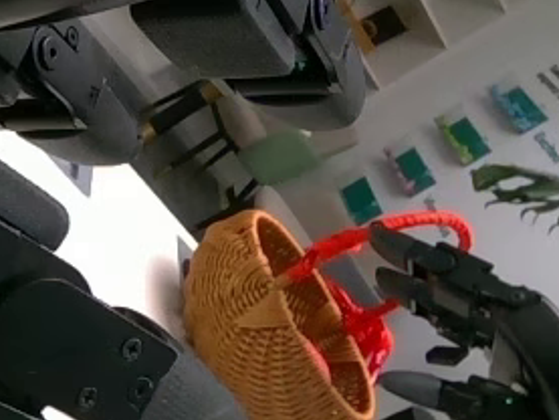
Less than 3 metres between the lens and pixel <372, 41>? (Y/N)
N
Farther one, pixel <412, 21> or pixel <491, 180>?
Pixel <412, 21>
I want to know how far pixel <206, 200> is from the camera. No need to be exact.
3.6 metres
Pixel <9, 301> is how far from pixel <412, 21>? No need to be exact.
4.3 metres
If I'm looking through this camera, how far away is pixel <449, 192>? No need to be exact.
3.5 metres
Tell me if pixel <9, 301> is nearer to the camera than 0.04 metres. (Y/N)
N
distance pixel <372, 41> and pixel <491, 180>
No need to be exact.
2.3 metres
Along the viewing direction, how far away is pixel <317, 221>? No need to be exact.
3.6 metres
